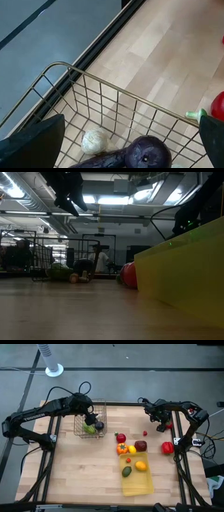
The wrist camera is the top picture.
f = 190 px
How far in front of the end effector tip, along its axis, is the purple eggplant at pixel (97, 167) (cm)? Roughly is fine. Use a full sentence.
The fingertips would come level with the purple eggplant at pixel (97, 167) after a forward move of 14 centimeters.
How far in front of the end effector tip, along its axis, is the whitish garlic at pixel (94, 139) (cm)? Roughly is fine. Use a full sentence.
The fingertips would come level with the whitish garlic at pixel (94, 139) after a forward move of 17 centimeters.
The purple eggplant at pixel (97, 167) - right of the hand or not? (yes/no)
no
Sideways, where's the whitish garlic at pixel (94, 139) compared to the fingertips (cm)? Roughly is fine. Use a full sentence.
The sideways correction needed to align the end effector with the whitish garlic at pixel (94, 139) is 5 centimeters left.
